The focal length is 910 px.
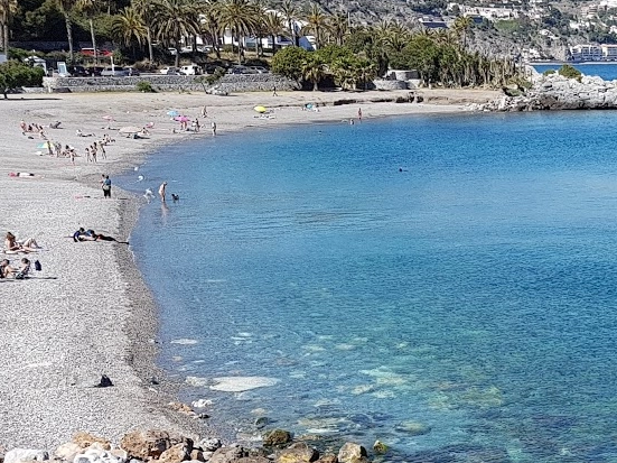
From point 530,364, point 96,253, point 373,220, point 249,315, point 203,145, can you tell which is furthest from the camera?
point 203,145

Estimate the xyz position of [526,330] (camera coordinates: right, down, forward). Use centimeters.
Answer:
(653, 295, 2701)

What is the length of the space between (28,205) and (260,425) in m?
27.8

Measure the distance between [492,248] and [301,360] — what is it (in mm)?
16586

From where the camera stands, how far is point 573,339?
26.1 m

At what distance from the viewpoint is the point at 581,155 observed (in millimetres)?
76843

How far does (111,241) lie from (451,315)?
16.4 meters

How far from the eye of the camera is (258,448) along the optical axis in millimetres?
19019

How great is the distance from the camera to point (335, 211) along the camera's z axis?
49.1m

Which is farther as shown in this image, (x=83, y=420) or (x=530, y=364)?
(x=530, y=364)

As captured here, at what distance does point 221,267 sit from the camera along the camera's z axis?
118 ft

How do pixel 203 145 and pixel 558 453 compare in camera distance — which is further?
pixel 203 145

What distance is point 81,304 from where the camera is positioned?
2866cm

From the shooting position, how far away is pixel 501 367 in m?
23.8

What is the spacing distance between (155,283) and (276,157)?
4019 cm

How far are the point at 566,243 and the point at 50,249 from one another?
2156 centimetres

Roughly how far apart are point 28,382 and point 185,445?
5686 millimetres

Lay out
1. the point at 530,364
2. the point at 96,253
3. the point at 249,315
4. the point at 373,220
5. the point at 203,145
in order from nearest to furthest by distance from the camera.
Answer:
1. the point at 530,364
2. the point at 249,315
3. the point at 96,253
4. the point at 373,220
5. the point at 203,145

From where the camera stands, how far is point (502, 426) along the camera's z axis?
20012 millimetres

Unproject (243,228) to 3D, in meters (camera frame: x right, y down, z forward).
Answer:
(-3.12, -0.16, 44.20)

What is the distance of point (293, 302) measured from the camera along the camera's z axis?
101 ft

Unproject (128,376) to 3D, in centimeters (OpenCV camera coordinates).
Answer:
(-449, 360, 2287)

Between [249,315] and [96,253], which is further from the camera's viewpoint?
[96,253]
